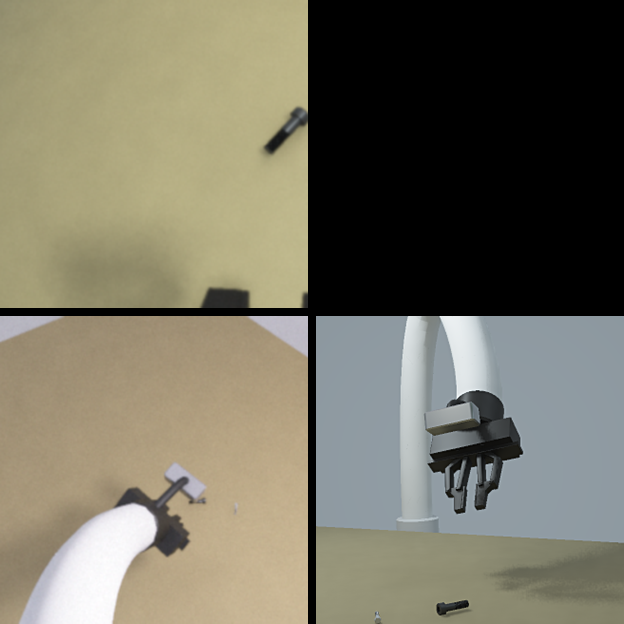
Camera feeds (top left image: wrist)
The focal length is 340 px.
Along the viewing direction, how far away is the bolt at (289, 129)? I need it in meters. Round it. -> 0.19 m
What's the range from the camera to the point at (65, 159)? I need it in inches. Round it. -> 12 in
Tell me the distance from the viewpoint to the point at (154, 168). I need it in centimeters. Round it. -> 24 cm
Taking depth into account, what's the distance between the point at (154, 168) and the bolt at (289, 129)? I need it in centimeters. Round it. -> 10 cm
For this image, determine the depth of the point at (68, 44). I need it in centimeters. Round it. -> 38 cm
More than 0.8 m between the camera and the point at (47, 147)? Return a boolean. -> false
